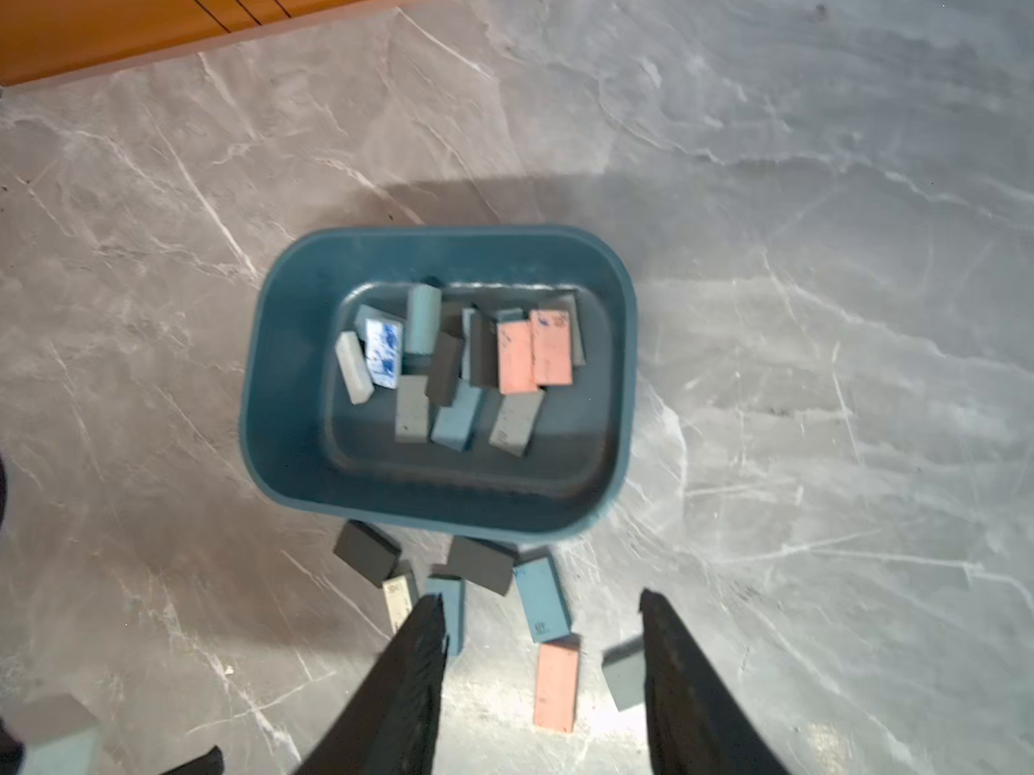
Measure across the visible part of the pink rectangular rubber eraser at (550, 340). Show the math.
Actual size ≈ 4.5 cm
Opposite edges: (549, 310), (553, 384)
Apparent size = √((553 - 549)² + (384 - 310)²) = 74 px
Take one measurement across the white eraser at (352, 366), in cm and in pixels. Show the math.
Actual size ≈ 4.9 cm
Opposite edges: (342, 333), (364, 401)
Apparent size = √((364 - 342)² + (401 - 333)²) = 71 px
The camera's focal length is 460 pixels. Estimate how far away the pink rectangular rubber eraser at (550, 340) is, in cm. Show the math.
Distance from the camera = focal length · actual size / apparent size = 460 · 4.5 / 74 = 28.0 cm
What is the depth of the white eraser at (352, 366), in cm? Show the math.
Distance from the camera = focal length · actual size / apparent size = 460 · 4.9 / 71 = 31.7 cm
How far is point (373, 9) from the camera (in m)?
0.40
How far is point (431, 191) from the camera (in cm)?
35.6
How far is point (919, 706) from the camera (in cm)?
24.5
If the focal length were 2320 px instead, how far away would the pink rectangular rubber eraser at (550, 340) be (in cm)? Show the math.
Distance from the camera = focal length · actual size / apparent size = 2320 · 4.5 / 74 = 141.1 cm
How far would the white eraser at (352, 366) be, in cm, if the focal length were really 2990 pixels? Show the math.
Distance from the camera = focal length · actual size / apparent size = 2990 · 4.9 / 71 = 206.4 cm
